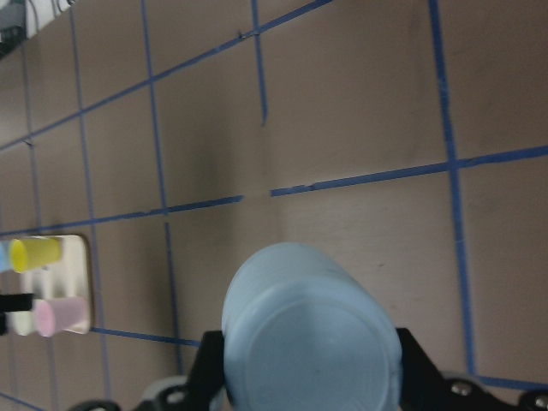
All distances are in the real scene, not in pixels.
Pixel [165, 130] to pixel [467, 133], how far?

approximately 49.1 centimeters

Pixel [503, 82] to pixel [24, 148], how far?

approximately 106.9 centimeters

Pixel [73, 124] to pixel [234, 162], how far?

approximately 47.5 centimeters

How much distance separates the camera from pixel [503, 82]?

approximately 40.7 centimeters

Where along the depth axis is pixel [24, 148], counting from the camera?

approximately 101.7 centimeters

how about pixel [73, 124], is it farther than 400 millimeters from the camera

yes

